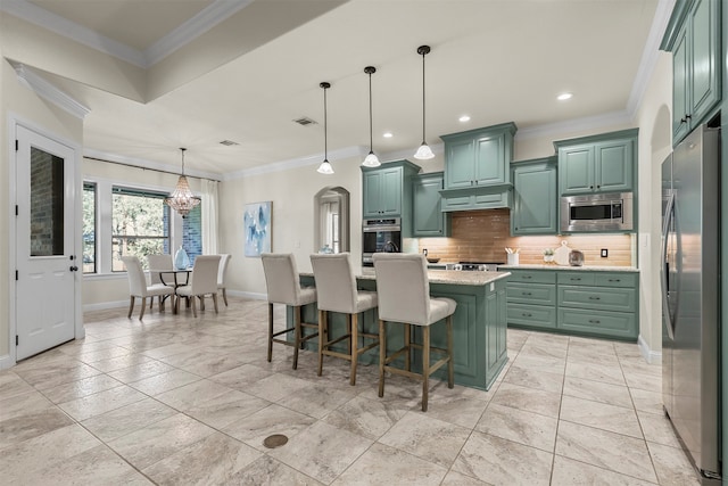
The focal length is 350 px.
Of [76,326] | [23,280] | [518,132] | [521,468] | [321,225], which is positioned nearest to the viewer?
[521,468]

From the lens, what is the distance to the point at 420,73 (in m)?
3.43

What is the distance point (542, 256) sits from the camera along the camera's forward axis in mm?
4902

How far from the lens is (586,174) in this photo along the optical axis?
14.1 ft

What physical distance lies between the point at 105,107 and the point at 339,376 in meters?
4.13

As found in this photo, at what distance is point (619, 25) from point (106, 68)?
4.70 meters

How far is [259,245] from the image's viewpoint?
7.31m

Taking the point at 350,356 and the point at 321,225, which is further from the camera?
the point at 321,225

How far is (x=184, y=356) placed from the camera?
353 centimetres

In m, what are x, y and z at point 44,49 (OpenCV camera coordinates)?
(-2.93, -1.78, 3.21)

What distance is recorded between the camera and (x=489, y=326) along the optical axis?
9.03 feet

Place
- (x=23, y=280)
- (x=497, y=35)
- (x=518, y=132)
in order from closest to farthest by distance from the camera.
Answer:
1. (x=497, y=35)
2. (x=23, y=280)
3. (x=518, y=132)

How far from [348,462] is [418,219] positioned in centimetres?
425

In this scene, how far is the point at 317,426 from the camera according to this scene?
7.04 feet

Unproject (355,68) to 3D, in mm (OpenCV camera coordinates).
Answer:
(-81, -1652, 3318)

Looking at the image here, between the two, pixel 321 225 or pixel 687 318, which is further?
pixel 321 225

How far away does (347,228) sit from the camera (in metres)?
6.27

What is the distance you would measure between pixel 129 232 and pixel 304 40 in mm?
5723

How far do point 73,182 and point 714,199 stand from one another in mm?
5551

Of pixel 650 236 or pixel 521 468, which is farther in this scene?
pixel 650 236

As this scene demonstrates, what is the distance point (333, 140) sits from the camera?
558cm

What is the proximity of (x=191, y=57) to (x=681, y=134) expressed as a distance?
3.98 metres

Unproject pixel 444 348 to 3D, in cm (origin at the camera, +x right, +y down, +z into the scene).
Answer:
(65, 85, 282)
